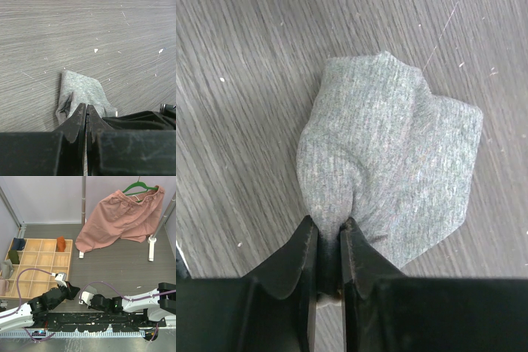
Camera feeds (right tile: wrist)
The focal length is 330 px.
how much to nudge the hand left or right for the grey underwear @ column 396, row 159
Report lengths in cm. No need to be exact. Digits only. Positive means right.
+3
